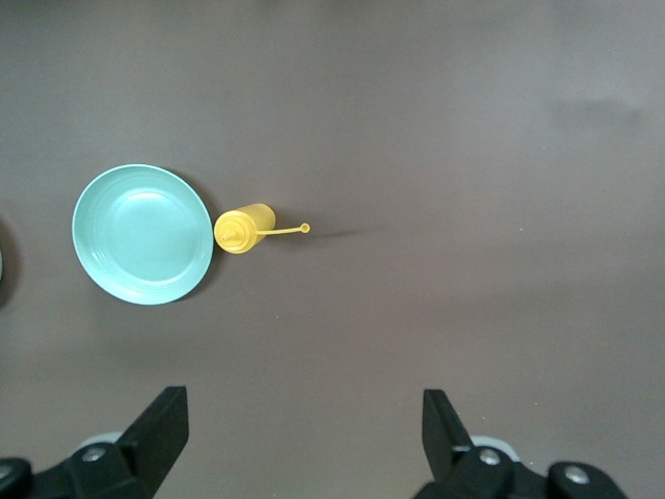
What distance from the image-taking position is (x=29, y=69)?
21.40 inches

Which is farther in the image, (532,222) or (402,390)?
(402,390)

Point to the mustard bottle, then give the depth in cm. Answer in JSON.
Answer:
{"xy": [244, 228], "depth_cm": 43.3}

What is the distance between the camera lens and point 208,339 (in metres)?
0.61

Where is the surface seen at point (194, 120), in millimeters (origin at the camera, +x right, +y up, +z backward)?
(-194, 181, -554)

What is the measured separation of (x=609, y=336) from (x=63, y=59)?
2.891ft

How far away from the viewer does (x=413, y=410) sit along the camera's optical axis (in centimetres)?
63.2

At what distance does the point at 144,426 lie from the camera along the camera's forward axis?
12.0 centimetres

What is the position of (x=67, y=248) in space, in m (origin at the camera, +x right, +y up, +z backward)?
(-0.397, 0.003, -0.590)

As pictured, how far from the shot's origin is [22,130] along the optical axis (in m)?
0.56

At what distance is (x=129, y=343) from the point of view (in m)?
0.62

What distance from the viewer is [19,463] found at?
107mm

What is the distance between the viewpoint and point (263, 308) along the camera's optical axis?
0.60 meters

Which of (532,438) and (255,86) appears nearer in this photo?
(255,86)

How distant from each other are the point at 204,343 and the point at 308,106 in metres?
0.38

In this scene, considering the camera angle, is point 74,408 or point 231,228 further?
point 74,408

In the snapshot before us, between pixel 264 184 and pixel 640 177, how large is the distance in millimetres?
533

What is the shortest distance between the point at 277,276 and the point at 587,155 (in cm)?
47.2
